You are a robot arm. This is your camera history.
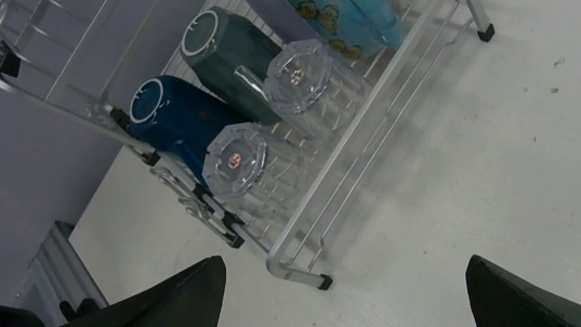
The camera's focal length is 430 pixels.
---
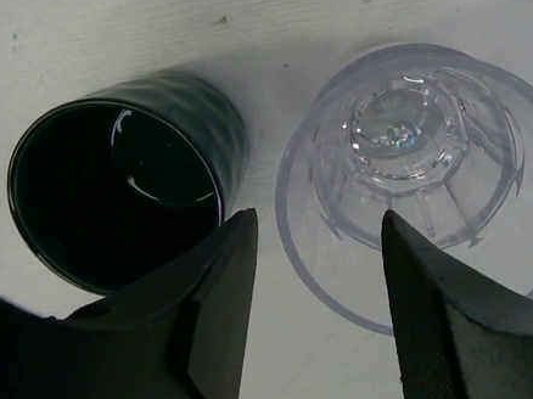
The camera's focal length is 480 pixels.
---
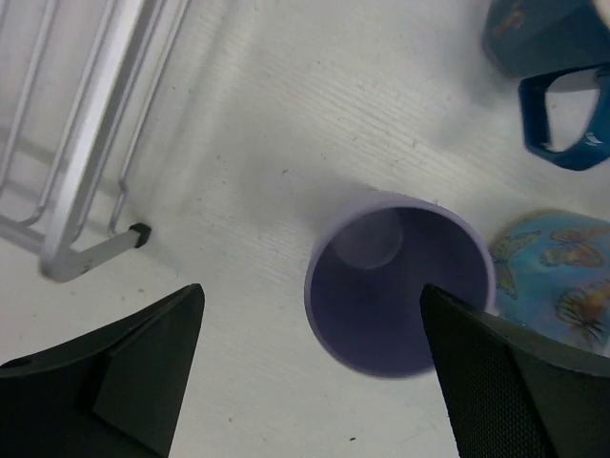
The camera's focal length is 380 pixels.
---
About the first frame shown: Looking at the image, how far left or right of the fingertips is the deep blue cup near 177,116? Approximately 156 mm to the left.
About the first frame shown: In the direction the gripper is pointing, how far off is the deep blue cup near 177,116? 232 mm forward.
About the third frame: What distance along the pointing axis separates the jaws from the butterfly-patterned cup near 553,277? Around 22 mm to go.
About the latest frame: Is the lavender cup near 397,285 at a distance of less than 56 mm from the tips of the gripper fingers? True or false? False
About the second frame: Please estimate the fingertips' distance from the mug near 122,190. Distance is 156 mm.
